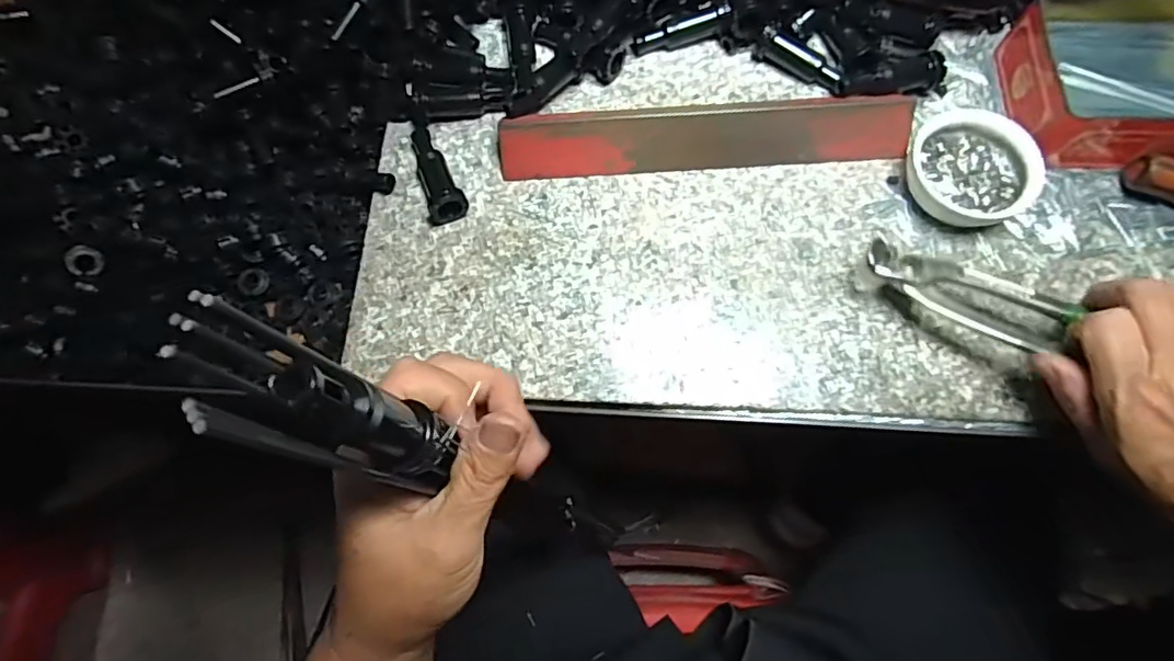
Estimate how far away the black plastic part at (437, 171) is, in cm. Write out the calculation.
Opposite edges: (425, 124), (450, 224)
Actual size ≈ 6.5 cm
Size in the image = √((450 − 425)² + (224 − 124)²) = 103 px
Focal length ≈ 620 px
Distance = focal length × actual size ÷ size in the image = 620 × 6.5 ÷ 103 = 39.1 cm
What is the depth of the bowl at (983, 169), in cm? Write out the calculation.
Opposite edges: (903, 168), (1045, 168)
Actual size ≈ 8.6 cm
Size in the image = 1045 − 903 = 142 px
Distance = focal length × actual size ÷ size in the image = 620 × 8.6 ÷ 142 = 37.5 cm
